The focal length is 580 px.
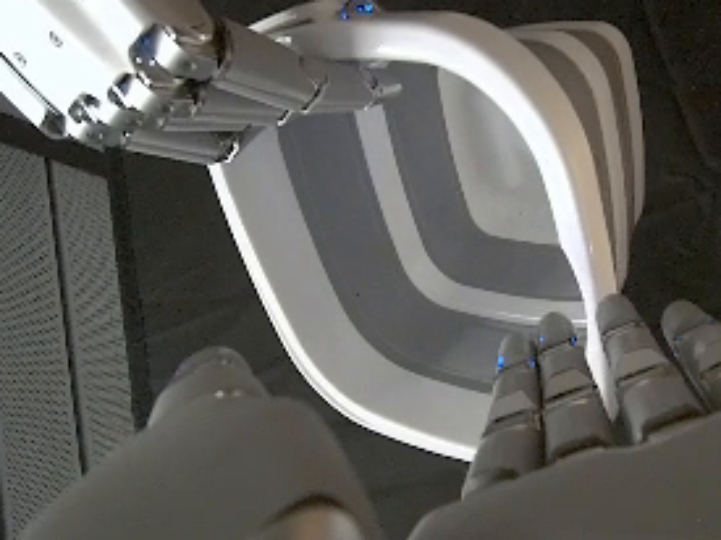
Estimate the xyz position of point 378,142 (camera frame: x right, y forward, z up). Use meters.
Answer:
(0.016, 0.413, 0.080)

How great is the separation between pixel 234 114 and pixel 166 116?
2.4 centimetres

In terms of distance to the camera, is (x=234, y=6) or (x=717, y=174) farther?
(x=234, y=6)

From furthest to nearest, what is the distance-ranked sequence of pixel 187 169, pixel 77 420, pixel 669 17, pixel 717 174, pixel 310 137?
pixel 77 420 → pixel 187 169 → pixel 669 17 → pixel 717 174 → pixel 310 137

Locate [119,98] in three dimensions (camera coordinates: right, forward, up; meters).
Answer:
(-0.082, 0.238, 0.055)

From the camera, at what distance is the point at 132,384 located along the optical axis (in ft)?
2.898

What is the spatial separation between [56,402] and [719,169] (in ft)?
4.977

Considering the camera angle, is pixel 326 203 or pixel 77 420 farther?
pixel 77 420

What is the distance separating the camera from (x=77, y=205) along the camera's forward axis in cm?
181.3

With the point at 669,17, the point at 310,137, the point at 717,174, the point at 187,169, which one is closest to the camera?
the point at 310,137

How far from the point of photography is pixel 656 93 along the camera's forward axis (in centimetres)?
58.7

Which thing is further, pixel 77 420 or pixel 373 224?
pixel 77 420

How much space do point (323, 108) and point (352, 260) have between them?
0.580 ft

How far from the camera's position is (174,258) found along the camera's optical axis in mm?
890

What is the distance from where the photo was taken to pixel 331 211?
42.2cm

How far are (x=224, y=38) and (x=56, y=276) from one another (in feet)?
5.267

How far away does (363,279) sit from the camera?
0.436 meters

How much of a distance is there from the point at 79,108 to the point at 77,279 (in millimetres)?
1603

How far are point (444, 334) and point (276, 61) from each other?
0.236 meters

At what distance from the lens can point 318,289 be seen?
1.412ft

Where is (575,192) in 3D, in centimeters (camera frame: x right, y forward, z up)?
(8.8, 22.6, 2.9)

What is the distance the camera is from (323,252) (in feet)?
1.403

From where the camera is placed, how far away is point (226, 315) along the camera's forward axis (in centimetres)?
82.4
